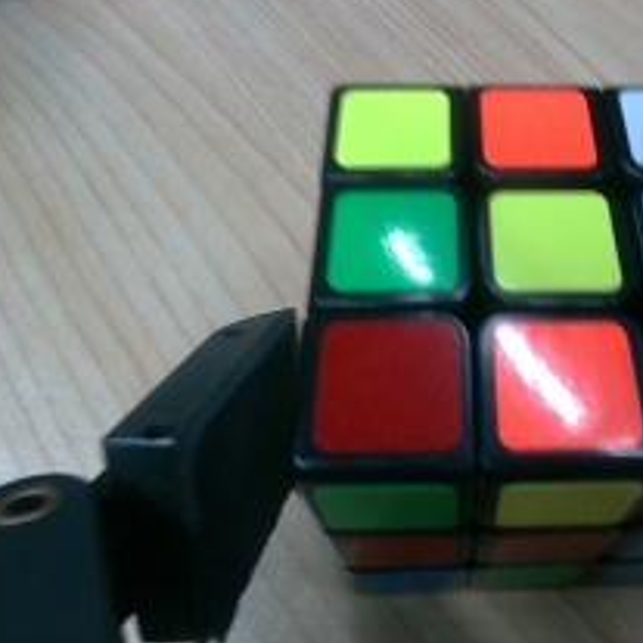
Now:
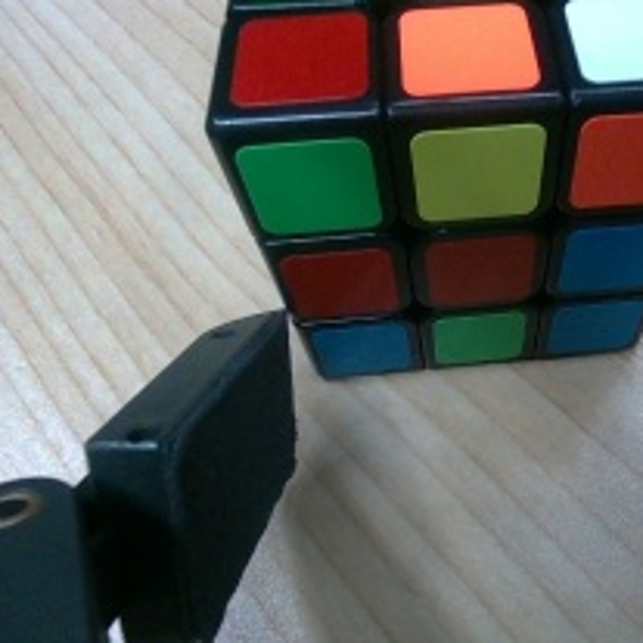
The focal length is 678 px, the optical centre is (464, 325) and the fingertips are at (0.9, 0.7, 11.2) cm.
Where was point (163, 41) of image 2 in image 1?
[211, 172]
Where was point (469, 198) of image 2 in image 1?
[550, 516]
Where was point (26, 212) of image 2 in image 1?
[57, 363]
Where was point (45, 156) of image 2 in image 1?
[83, 298]
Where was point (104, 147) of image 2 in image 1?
[144, 293]
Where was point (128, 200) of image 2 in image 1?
[164, 359]
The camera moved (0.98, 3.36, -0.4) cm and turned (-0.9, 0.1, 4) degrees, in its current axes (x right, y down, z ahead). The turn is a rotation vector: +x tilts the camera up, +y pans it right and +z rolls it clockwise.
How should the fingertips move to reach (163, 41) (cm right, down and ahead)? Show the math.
Same point in image 1: (211, 172)
Lens distortion: small
With the camera's turn undone = (211, 172) rotated by (0.9, -0.1, -4) degrees = (198, 179)
Shift in y = 179 − 41 = 138 px
Pixels from centre = 179 − 325 = -146 px
Depth = (focal length × move down − pixels from centre × move ahead) / shift = (678 × 3.36 − (-146) × (-0.4)) / 138 = (2278.08 − 58.4) / 138 = 2219.68 / 138 = 16.1 cm
Right of the camera = (x − centre x) × depth / focal length = (163 − 464) × 16.1 / 678 = -7.1 cm
Down from the camera = (y − centre y) × depth / focal length = (41 − 325) × 16.1 / 678 = -6.7 cm
Offset = (right, down, depth) − fingertips = (-7.1, -6.7, 16.1) − (0.9, 0.7, 11.2) = (-8.0, -7.4, 4.9) cm
Would closing now pinch that exact spot? no
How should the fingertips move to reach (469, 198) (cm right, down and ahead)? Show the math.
Same point in image 1: (550, 516)
Lens distortion: small
With the camera's turn undone = (550, 516) rotated by (0.9, -0.1, -4) degrees = (561, 498)
Shift in y = 498 − 198 = 300 px
Pixels from centre = 498 − 325 = 173 px
Depth = (focal length × move down − pixels from centre × move ahead) / shift = (678 × 3.36 − 173 × (-0.4)) / 300 = (2278.08 − (-69.2)) / 300 = 2347.28 / 300 = 7.8 cm
Right of the camera = (x − centre x) × depth / focal length = (469 − 464) × 7.8 / 678 = 0.1 cm
Down from the camera = (y − centre y) × depth / focal length = (198 − 325) × 7.8 / 678 = -1.5 cm
Offset = (right, down, depth) − fingertips = (0.1, -1.5, 7.8) − (0.9, 0.7, 11.2) = (-0.8, -2.2, -3.4) cm
Would closing now pinch that exact spot? no
